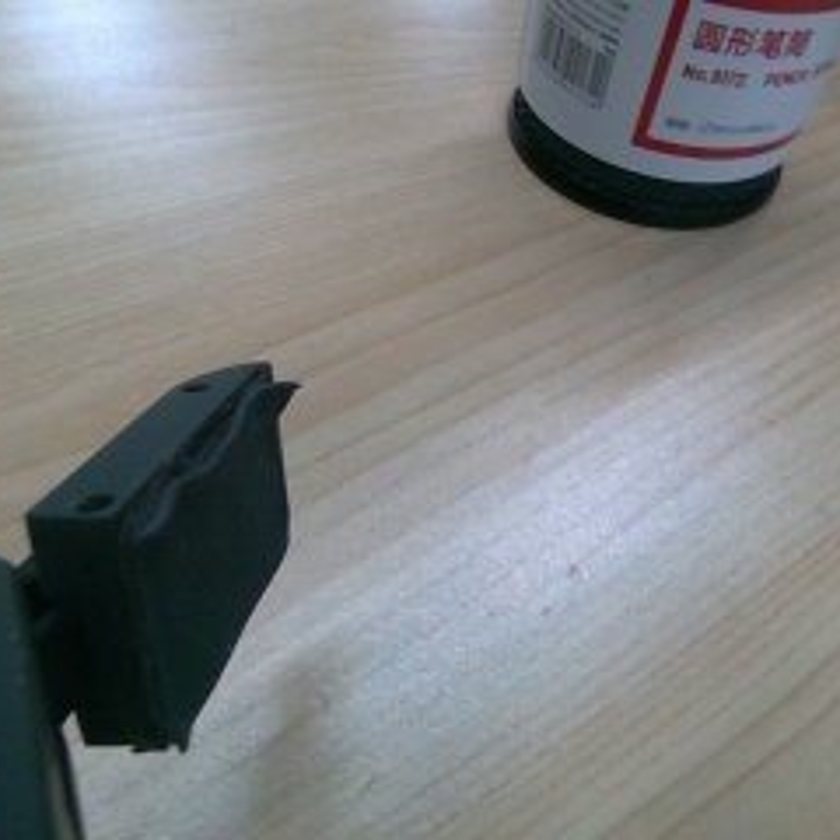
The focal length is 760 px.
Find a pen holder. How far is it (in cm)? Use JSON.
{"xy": [666, 96], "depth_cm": 18.0}
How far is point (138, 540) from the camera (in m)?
0.07
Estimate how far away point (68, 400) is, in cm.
14.9
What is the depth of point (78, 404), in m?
0.15
